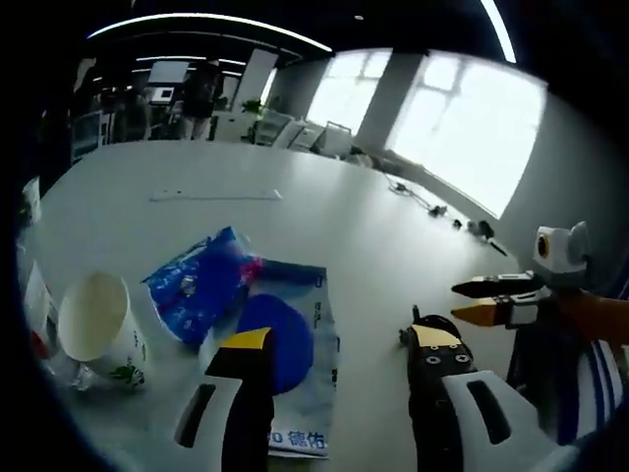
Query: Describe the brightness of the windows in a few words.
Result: Very bright, overexposed
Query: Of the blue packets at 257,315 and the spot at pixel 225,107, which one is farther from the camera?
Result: The spot at pixel 225,107
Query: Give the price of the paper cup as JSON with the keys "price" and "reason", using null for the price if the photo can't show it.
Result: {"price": null, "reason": "The photo can't show what the cup cost."}
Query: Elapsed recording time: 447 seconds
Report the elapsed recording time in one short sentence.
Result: The elapsed recording time is 447 seconds.
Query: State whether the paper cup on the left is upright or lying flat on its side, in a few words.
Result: Upright, tilted in view
